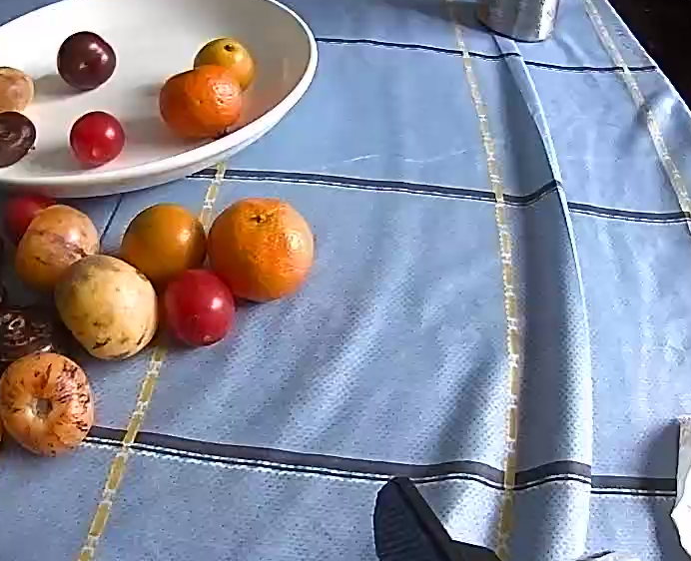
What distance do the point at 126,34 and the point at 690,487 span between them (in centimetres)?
46.3

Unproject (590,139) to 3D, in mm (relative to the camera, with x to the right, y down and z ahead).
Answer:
(170, -94, 386)

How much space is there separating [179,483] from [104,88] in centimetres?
28.0

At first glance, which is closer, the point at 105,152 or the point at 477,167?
the point at 105,152

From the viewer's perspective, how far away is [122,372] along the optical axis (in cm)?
24.9

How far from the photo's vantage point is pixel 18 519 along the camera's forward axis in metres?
0.20

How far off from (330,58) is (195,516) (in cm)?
33.1

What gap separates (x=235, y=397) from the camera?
0.25 meters

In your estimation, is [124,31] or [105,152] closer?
[105,152]

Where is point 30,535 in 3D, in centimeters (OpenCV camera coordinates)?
(-11.6, 9.8, 19.7)

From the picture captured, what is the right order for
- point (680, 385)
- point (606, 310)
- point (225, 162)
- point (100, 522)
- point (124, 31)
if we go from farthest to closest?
point (124, 31), point (225, 162), point (606, 310), point (680, 385), point (100, 522)

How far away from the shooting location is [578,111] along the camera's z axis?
0.41 metres

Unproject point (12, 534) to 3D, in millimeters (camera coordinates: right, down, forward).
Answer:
(-123, 99, 196)

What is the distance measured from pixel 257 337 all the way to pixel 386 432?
0.07m

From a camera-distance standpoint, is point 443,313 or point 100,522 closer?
point 100,522

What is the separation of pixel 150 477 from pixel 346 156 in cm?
21.3

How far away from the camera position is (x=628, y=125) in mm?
399

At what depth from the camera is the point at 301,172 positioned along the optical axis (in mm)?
341

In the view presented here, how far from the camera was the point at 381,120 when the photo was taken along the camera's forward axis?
0.38 metres

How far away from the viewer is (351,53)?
1.420 feet

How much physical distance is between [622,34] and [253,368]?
1.464 feet

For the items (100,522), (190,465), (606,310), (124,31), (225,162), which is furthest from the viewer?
(124,31)

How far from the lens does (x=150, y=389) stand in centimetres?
24.6
